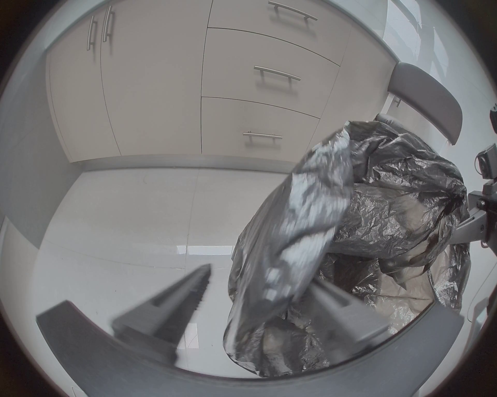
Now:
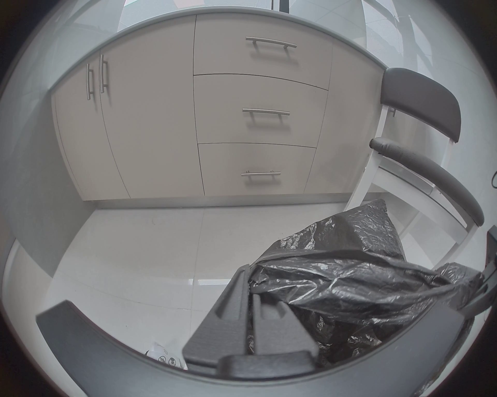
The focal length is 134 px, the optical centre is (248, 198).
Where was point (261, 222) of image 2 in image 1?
[257, 186]
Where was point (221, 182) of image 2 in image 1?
[221, 141]
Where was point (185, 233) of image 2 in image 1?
[179, 192]
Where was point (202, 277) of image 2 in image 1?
[197, 236]
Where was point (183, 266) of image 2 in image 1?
[177, 225]
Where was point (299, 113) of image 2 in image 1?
[309, 81]
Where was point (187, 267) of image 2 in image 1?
[181, 225]
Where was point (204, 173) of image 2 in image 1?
[204, 129]
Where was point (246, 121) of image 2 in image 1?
[255, 79]
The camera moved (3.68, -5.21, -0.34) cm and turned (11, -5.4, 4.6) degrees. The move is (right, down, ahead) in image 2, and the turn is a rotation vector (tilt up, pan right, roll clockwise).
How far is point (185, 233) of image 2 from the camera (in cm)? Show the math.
Match in image 1: (179, 192)
Lens distortion: too large to triangulate
Estimated depth ≈ 52.3 cm
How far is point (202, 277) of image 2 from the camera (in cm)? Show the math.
Match in image 1: (197, 236)
Lens distortion: too large to triangulate
Estimated depth ≈ 38.5 cm
